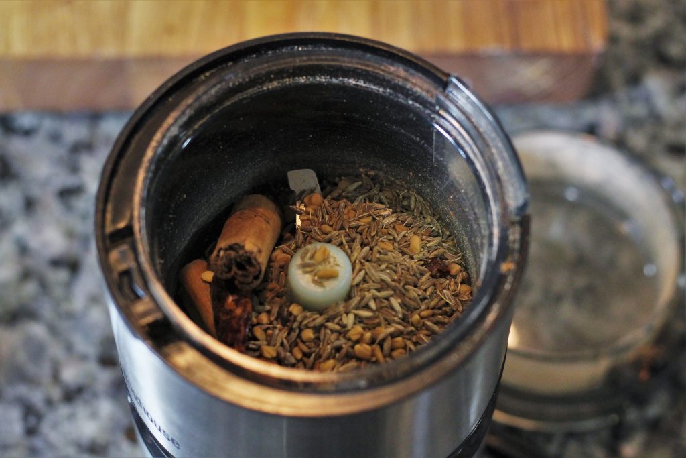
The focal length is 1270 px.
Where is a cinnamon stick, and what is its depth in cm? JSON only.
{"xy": [247, 241], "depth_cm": 26.3}
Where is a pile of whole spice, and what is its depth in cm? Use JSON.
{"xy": [379, 288], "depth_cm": 26.6}
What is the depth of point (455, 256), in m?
0.266
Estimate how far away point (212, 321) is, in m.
0.261
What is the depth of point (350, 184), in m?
0.279
